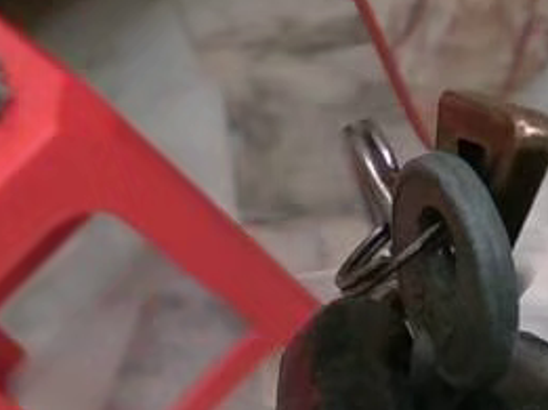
* **the spot at (351, 89) z-depth:** 114.4 cm
* **closest between the keys near (446, 230) and the spot at (108, 362):** the keys near (446, 230)
* **viewer distance to the spot at (213, 324):** 102.0 cm
* **range the keys near (446, 230) to the spot at (517, 38):** 66.8 cm
* **the spot at (55, 200) depth value:** 63.3 cm
* **the spot at (150, 373) camera depth:** 101.9 cm
* **the spot at (517, 38) distance from viewpoint:** 70.3 cm
